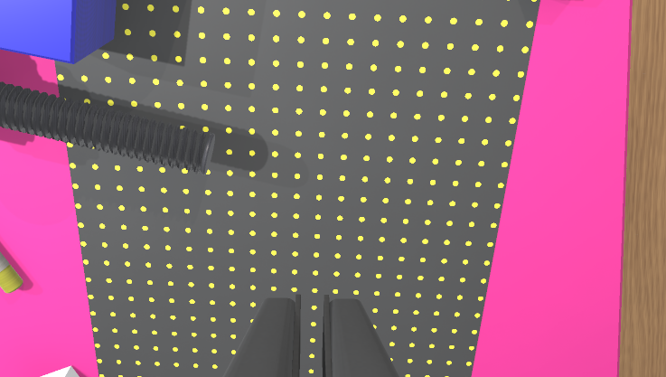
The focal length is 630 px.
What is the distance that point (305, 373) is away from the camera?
0.36m

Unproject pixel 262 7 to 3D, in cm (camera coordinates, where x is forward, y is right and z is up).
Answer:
(27.3, -3.1, 7.9)

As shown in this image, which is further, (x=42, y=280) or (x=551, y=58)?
(x=42, y=280)

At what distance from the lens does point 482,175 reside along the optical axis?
307 millimetres

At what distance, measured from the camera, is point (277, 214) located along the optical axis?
31.6 centimetres

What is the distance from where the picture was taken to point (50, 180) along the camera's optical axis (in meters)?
0.31

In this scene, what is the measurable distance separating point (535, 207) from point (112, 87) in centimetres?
21.3

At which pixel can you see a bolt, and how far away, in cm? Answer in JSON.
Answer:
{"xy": [49, 114], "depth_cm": 26.1}

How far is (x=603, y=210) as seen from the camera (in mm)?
315

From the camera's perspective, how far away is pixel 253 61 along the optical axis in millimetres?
283

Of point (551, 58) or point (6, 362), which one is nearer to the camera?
point (551, 58)

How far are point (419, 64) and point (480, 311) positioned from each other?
0.14m

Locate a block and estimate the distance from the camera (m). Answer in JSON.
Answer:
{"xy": [31, 11], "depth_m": 0.226}

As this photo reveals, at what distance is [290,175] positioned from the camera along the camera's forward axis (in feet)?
1.01

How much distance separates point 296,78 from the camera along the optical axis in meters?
0.29

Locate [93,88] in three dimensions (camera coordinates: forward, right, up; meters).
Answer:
(0.289, -0.112, 0.047)

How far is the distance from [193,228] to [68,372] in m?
0.12

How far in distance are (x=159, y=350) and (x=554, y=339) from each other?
22.1 cm
